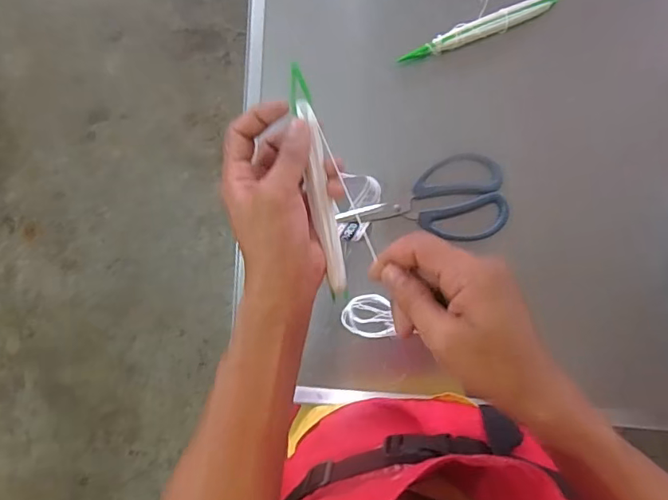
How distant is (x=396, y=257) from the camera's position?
1.105 feet

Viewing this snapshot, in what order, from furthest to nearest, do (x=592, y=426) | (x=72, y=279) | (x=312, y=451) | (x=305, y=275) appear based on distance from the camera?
(x=72, y=279), (x=312, y=451), (x=305, y=275), (x=592, y=426)

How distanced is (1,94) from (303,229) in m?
1.43

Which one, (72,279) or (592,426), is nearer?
(592,426)

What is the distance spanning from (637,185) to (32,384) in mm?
1521

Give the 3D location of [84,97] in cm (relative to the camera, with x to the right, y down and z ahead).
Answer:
(-70.3, -42.9, 143.3)

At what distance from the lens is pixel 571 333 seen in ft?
2.36

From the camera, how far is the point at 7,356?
4.616 ft

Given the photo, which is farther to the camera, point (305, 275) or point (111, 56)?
point (111, 56)

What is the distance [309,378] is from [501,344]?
25.01 inches

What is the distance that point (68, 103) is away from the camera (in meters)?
1.43

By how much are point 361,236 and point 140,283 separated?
1030 mm

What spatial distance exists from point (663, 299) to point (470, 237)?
265 mm

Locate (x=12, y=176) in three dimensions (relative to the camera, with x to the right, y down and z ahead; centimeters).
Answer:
(-89.9, -20.6, 142.4)

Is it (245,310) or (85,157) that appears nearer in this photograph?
(245,310)

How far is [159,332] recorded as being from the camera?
57.26 inches

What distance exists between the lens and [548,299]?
742mm

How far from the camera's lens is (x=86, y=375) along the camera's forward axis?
137.3 cm

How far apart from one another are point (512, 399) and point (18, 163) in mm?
1525

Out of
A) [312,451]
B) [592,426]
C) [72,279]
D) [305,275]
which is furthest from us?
[72,279]

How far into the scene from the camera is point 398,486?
276 mm

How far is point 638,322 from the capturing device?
2.108ft

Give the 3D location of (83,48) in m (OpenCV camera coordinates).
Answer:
(-0.717, -0.578, 1.456)
